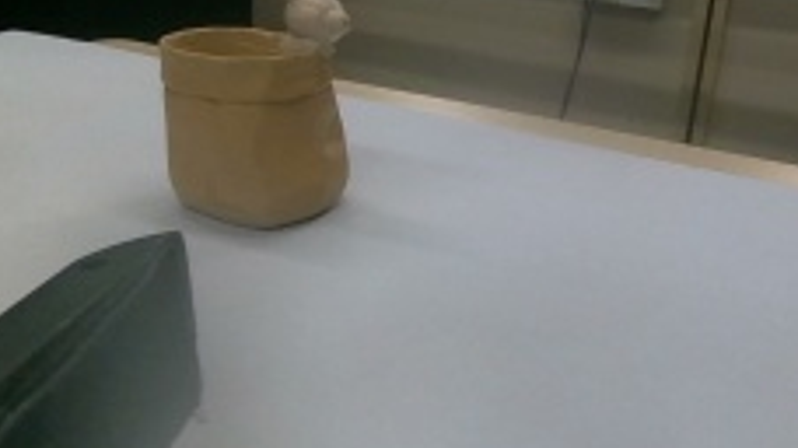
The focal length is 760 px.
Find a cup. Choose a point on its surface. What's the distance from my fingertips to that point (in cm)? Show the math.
Where the fingertips would meet: at (552, 250), depth ~ 11.2 cm
Cup: at (253, 124), depth ~ 32.6 cm
Forward = object depth - fingertip depth = 32.6 - 11.2 = 21.4 cm
Right of the fingertips ~ -11.1 cm
Down from the fingertips ~ -4.1 cm
Distance = sqrt(forward**2 + right**2 + down**2) = sqrt(21.4**2 + (-11.1)**2 + (-4.1)**2) = 24.5 cm
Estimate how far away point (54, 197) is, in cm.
36.3
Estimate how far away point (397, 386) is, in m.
0.248
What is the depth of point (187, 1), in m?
1.425
